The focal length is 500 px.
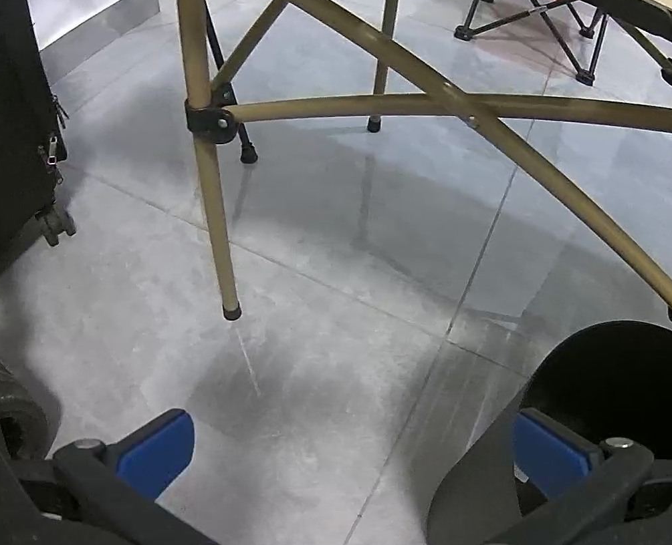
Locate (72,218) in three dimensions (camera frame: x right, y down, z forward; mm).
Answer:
(-420, -90, 714)

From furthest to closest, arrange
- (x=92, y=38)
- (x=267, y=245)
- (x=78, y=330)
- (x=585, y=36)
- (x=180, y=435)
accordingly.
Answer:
1. (x=585, y=36)
2. (x=92, y=38)
3. (x=267, y=245)
4. (x=78, y=330)
5. (x=180, y=435)

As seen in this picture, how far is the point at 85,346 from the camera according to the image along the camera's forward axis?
1.929 ft

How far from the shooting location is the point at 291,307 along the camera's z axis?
0.638 metres

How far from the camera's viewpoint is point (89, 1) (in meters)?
0.921

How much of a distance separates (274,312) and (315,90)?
494 mm

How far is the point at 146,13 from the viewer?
3.598 ft

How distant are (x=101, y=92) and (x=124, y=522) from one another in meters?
1.054

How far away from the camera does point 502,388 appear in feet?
1.912

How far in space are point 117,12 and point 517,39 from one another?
3.267ft

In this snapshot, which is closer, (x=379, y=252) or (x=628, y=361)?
(x=628, y=361)

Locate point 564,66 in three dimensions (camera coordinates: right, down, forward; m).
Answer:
(0.555, -0.513, 1.060)

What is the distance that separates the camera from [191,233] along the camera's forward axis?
70.2cm

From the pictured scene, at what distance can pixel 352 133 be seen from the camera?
33.17 inches

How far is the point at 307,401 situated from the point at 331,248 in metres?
0.228

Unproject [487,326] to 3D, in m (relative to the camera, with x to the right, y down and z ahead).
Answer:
(0.199, 0.071, 0.632)

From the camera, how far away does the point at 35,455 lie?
0.480 meters

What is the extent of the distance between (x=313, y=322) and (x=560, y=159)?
1.850ft

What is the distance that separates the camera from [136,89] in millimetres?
917

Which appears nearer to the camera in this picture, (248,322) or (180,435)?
(180,435)

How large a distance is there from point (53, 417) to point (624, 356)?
0.620 metres

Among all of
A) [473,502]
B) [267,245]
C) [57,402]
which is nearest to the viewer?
[473,502]

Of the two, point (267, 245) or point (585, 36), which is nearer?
point (267, 245)
